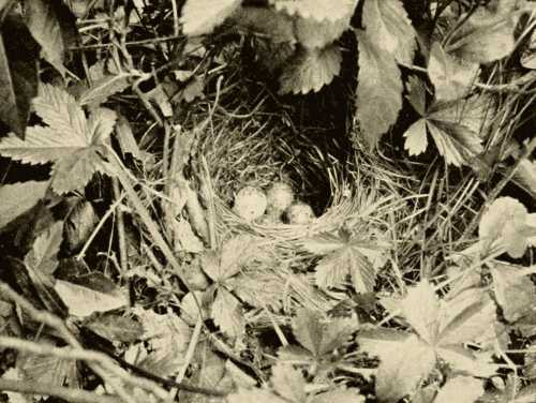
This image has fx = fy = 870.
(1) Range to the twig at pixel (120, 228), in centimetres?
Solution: 44.7
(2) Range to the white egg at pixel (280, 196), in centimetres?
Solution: 56.3
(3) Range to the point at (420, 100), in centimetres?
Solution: 43.4
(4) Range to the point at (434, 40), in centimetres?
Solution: 42.2
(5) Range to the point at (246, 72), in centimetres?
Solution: 46.8
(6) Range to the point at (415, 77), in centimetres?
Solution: 42.9
